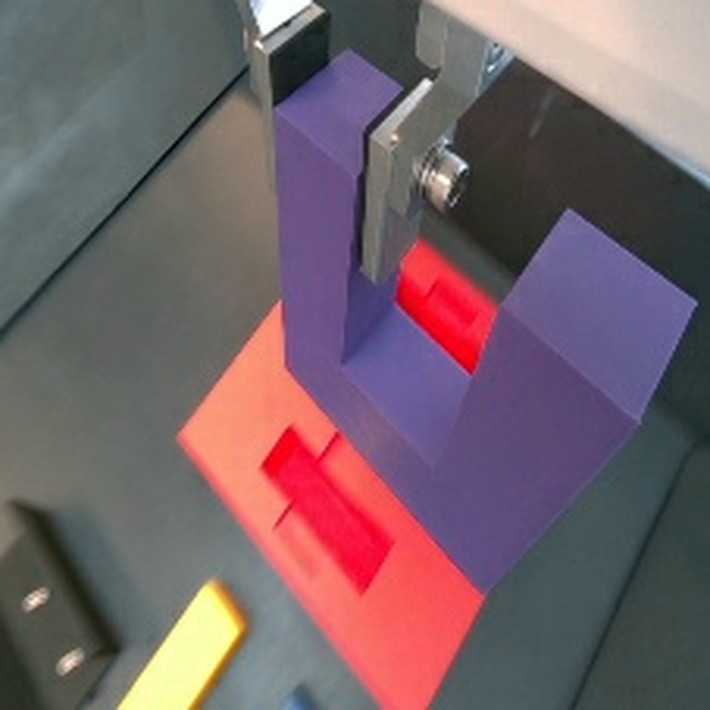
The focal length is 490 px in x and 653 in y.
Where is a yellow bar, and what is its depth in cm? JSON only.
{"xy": [198, 649], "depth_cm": 35.1}
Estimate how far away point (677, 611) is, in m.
0.341
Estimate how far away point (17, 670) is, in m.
0.378
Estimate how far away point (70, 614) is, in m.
0.356
